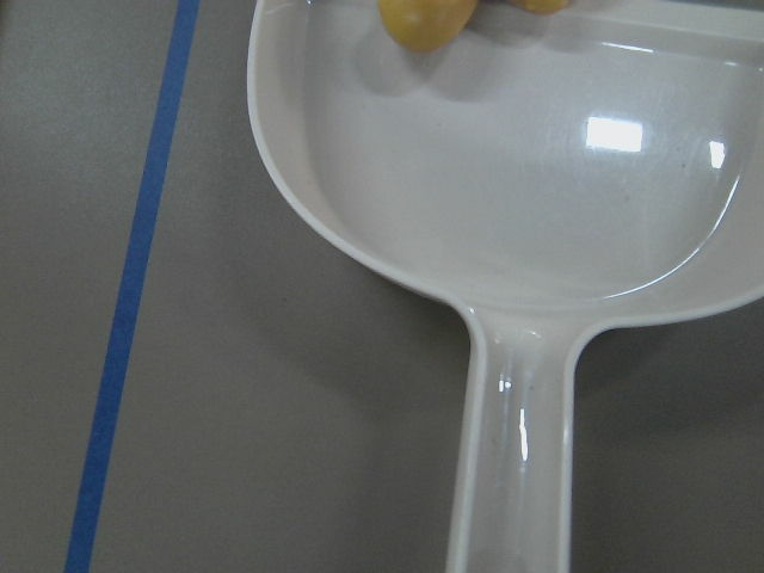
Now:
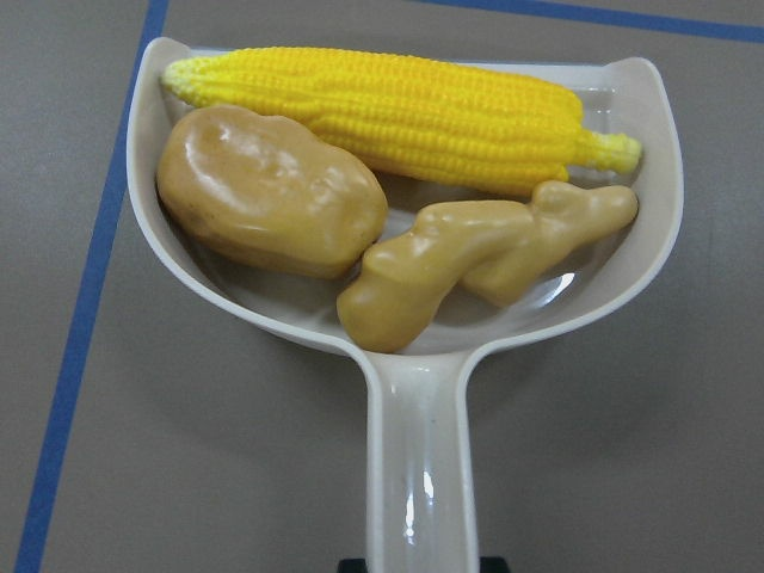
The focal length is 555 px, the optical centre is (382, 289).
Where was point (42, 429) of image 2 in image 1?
[92, 408]
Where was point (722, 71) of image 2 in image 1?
out of view
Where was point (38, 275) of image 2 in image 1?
[83, 250]
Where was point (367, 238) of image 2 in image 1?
moved
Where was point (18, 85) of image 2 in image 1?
[54, 44]
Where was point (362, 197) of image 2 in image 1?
moved
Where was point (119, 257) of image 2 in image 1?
[164, 233]
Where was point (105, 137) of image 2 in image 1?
[146, 102]
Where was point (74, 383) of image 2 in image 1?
[122, 364]
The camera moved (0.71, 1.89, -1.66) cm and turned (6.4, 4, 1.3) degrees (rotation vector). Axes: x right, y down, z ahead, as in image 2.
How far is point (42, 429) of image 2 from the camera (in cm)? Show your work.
Same point in image 1: (92, 408)
Lens distortion: small
With the camera's turn undone = (92, 408) rotated by (-6.4, -4, -1.3) degrees = (34, 489)
Parallax in y = 489 − 429 = 60 px
Pixels from centre = 489 − 289 = 200 px
Depth = (focal length × move down − pixels from centre × move ahead) / parallax = (555 × 1.89 − 200 × (-1.66)) / 60 = (1048.95 − (-332)) / 60 = 1380.95 / 60 = 23.0 cm
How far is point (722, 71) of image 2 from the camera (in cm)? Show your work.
Same point in image 1: out of view, so can't triangulate
Depth by eye ≈ 28.8 cm
